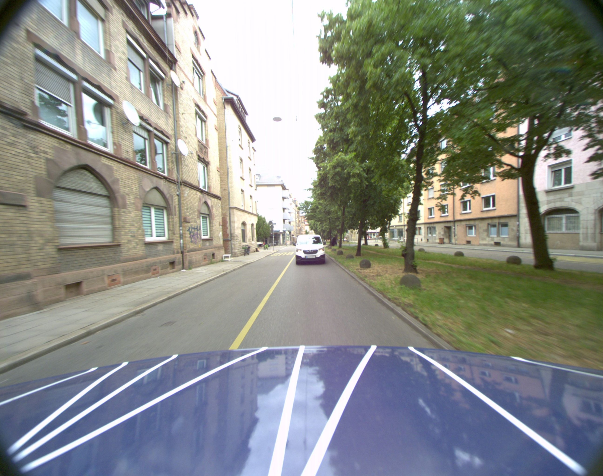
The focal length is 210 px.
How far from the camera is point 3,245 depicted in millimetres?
4558

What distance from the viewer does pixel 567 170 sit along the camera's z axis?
57.6 ft

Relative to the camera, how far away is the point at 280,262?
589 inches

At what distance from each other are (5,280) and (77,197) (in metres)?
2.97

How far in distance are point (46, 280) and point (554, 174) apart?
28.5 meters

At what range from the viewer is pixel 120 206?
7.82m

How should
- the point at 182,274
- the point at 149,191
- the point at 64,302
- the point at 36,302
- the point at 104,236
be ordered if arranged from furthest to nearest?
1. the point at 182,274
2. the point at 149,191
3. the point at 104,236
4. the point at 64,302
5. the point at 36,302

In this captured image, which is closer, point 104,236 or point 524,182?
point 104,236

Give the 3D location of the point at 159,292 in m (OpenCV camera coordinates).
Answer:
(-4.88, 1.78, 7.23)

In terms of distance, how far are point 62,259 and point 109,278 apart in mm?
1514

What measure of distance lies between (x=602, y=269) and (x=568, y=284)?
636cm

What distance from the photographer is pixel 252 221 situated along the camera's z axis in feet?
84.2

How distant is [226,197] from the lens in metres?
19.5

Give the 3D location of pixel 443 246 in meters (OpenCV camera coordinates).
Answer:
(17.18, 0.76, 25.91)

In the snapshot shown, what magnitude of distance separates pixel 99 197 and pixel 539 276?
14708mm

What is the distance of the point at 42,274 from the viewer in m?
5.43

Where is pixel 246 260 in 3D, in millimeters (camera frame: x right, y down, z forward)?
(-4729, 1697, 17830)

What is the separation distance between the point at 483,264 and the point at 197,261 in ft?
48.7

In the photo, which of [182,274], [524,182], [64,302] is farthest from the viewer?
[182,274]

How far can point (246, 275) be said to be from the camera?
10.7 meters

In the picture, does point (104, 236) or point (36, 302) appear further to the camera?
point (104, 236)

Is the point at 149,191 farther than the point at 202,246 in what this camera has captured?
No

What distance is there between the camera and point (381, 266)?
10.5 m
